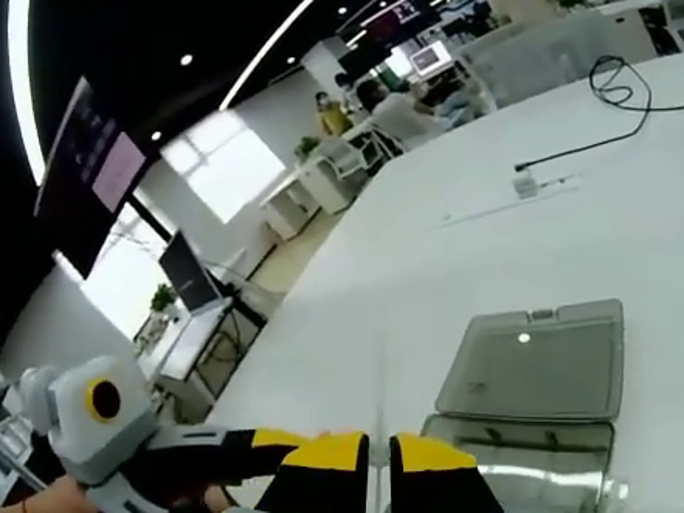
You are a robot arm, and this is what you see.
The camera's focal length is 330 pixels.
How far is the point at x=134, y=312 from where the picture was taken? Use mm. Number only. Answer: 4008
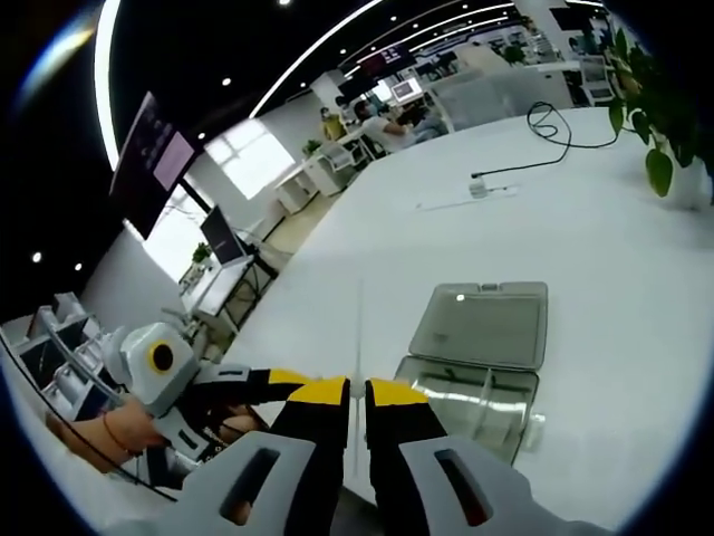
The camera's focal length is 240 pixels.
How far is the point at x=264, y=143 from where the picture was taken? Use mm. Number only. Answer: 4742
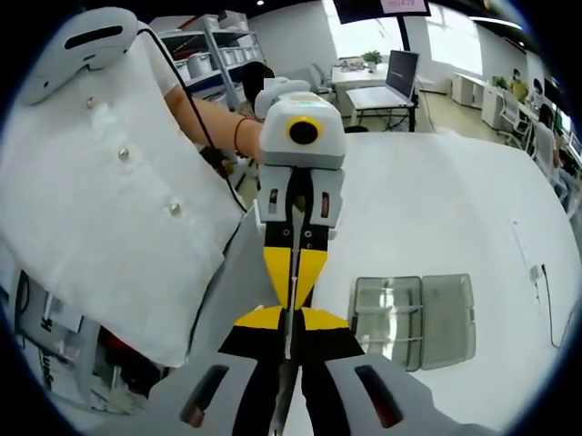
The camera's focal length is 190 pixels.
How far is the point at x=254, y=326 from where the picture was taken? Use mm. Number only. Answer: 80
